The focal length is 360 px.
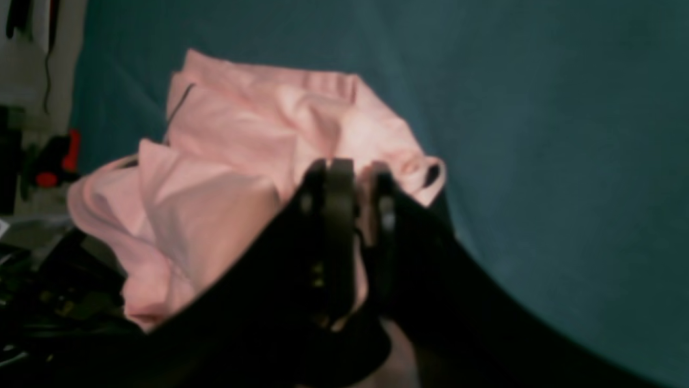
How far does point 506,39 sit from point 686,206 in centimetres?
7.0

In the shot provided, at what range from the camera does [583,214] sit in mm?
98

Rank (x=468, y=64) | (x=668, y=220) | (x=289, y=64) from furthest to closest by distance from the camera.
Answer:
(x=289, y=64)
(x=468, y=64)
(x=668, y=220)

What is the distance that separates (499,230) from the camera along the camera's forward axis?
4.45 inches

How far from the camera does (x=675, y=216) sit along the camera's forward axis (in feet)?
0.279

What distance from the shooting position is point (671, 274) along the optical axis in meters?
0.085

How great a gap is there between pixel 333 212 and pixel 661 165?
0.085 m

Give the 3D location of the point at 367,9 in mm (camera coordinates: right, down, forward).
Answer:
(10, -79, 155)

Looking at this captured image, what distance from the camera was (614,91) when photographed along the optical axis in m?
0.096

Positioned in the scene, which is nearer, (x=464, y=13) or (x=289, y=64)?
(x=464, y=13)

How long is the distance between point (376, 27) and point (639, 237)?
4.74 inches

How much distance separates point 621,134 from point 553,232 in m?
0.032

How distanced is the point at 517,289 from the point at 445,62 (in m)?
0.082

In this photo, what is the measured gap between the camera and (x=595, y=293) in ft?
0.310

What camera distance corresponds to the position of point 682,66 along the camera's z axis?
0.284 ft

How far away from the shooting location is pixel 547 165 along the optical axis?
106 millimetres

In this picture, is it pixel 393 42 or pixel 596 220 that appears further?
pixel 393 42

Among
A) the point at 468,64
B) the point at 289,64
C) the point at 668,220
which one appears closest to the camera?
the point at 668,220

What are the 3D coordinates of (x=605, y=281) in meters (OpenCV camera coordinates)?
(0.071, 0.024, 0.093)

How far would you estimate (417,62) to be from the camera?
5.41 inches

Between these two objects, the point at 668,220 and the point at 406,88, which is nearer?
the point at 668,220

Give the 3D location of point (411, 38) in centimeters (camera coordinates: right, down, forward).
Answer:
(2.6, -6.1, 14.0)
